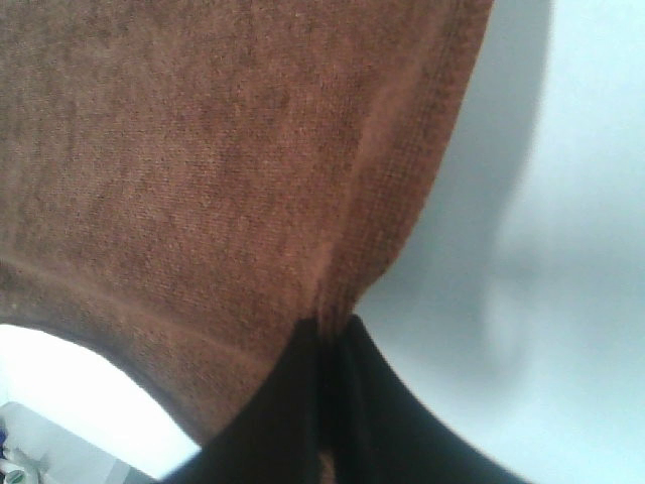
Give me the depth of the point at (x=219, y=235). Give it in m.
Roughly 0.178 m from the viewpoint.
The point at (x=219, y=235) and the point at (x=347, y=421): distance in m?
I get 0.104 m.
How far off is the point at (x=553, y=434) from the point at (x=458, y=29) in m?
Estimated: 0.118 m.
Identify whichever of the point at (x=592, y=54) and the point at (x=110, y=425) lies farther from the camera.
It would be the point at (x=110, y=425).
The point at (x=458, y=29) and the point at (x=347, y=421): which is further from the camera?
The point at (x=458, y=29) sits farther back.
